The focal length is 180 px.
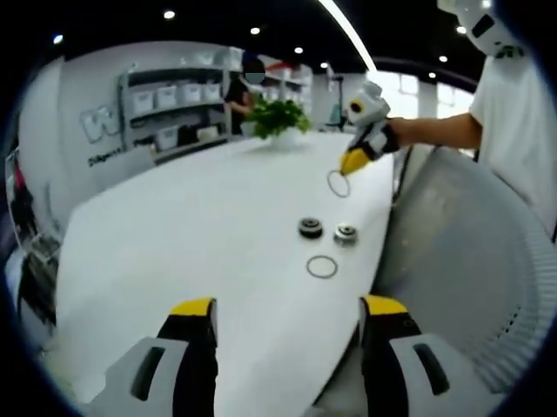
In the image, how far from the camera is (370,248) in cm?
28.1

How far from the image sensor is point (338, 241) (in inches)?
11.55

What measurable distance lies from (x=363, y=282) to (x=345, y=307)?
0.159ft

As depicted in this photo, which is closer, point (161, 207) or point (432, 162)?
point (432, 162)

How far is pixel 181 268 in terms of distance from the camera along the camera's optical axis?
0.25 metres

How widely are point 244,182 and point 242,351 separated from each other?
18.68 inches

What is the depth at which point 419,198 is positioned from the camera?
29.7 cm

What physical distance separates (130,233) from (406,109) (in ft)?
17.65

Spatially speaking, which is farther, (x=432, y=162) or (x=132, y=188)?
(x=132, y=188)

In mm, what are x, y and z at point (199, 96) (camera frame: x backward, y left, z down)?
(-1838, 1076, -1490)

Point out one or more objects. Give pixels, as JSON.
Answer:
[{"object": "white headset", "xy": [484, 24]}, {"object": "white short-sleeved shirt", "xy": [515, 122]}]

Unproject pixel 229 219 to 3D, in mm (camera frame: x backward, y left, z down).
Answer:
(-375, 114, 12)

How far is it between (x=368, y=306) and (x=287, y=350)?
0.12 m

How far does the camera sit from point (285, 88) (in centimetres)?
321.1

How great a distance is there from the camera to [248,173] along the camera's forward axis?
636mm

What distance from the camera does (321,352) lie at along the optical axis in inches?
5.82

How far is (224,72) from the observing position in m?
1.91

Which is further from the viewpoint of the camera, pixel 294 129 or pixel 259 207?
pixel 294 129
